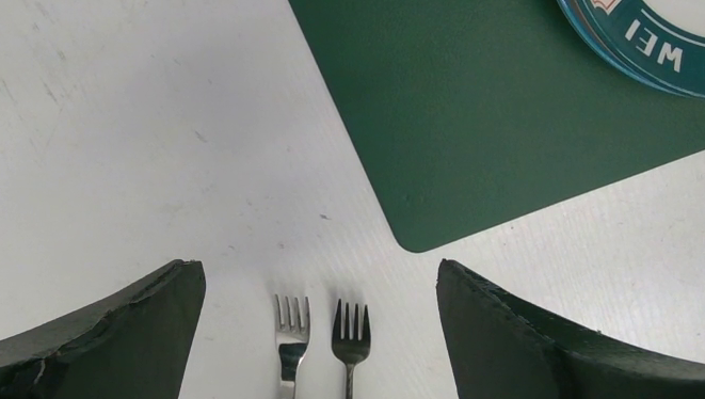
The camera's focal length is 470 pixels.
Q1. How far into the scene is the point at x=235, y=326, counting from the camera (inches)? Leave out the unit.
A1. 12.8

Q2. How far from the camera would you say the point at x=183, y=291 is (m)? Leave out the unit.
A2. 0.129

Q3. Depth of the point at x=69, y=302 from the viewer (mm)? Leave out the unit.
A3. 328

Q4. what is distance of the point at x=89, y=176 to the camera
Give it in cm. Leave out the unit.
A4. 29.3

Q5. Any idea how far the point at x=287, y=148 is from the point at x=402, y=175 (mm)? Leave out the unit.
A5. 71

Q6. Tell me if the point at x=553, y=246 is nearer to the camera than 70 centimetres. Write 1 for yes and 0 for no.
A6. 1

